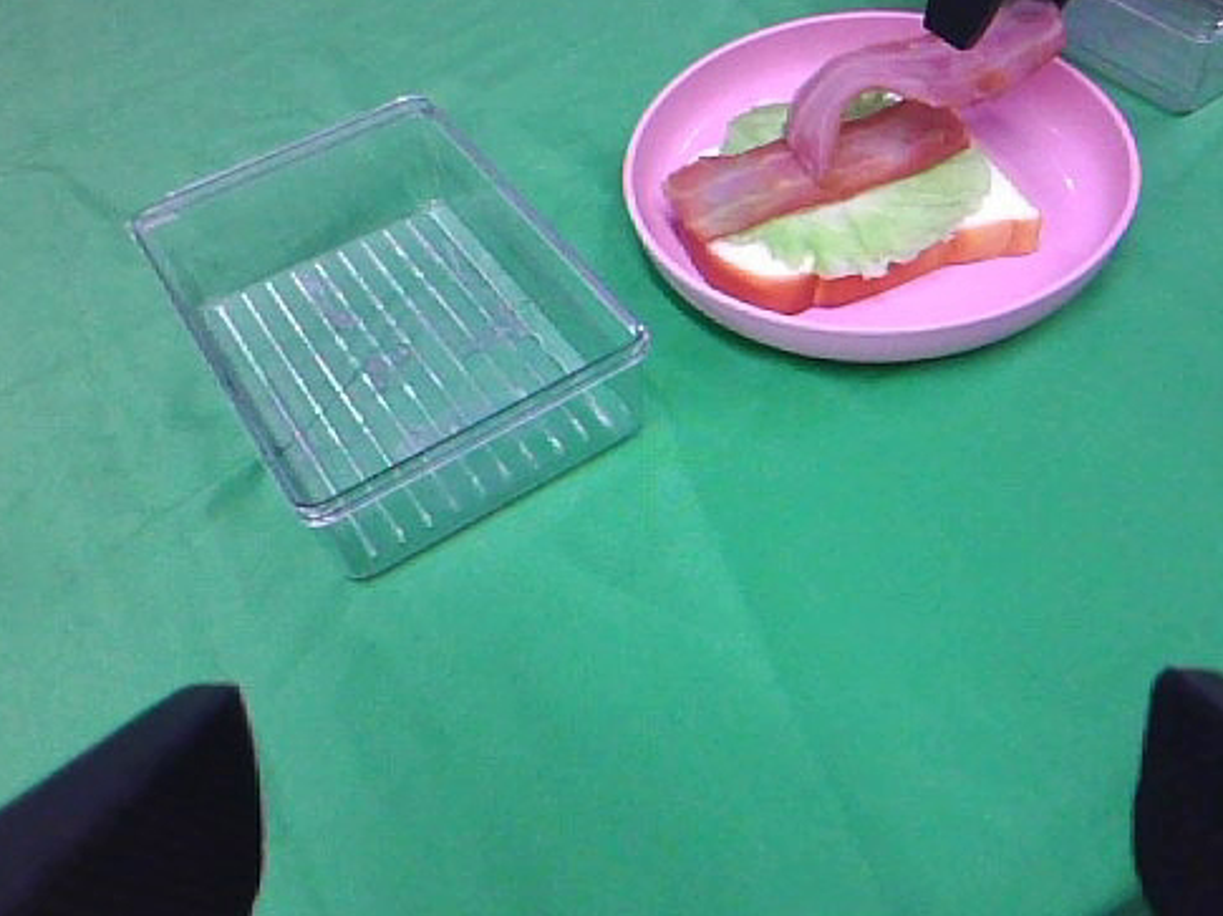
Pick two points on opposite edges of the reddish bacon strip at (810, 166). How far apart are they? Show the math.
True size ~ 12.7 cm
Endpoints: (673, 209), (960, 120)
Size in the image = sqrt((960 - 673)**2 + (209 - 120)**2) = 300 px
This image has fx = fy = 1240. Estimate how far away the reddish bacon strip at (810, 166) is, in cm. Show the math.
Distance from the camera = focal length * true size / size in the image = 1240 * 12.7 / 300 = 52.5 cm
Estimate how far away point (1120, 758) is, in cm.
37.6
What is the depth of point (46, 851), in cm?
8.6
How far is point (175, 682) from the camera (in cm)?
41.6
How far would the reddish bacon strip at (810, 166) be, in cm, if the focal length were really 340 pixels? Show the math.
Distance from the camera = focal length * true size / size in the image = 340 * 12.7 / 300 = 14.4 cm
